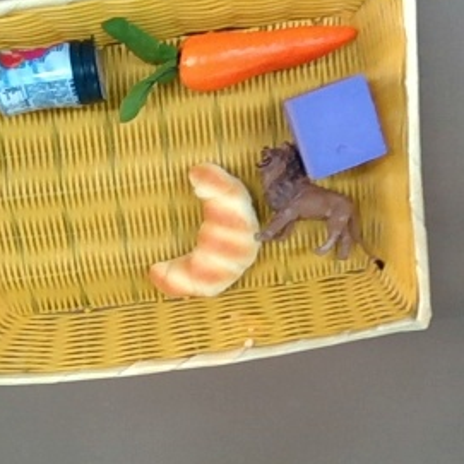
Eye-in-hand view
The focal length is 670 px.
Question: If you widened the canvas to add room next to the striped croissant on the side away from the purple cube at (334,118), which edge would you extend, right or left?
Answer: Left

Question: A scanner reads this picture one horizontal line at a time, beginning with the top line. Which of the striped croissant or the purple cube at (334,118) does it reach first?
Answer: The purple cube

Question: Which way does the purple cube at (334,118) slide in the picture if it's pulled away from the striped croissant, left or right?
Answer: Right

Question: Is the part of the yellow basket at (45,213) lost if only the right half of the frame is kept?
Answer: Yes

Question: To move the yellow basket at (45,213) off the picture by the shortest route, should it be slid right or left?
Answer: Left

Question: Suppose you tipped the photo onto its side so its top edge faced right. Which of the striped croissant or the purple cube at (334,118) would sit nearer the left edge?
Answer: The striped croissant

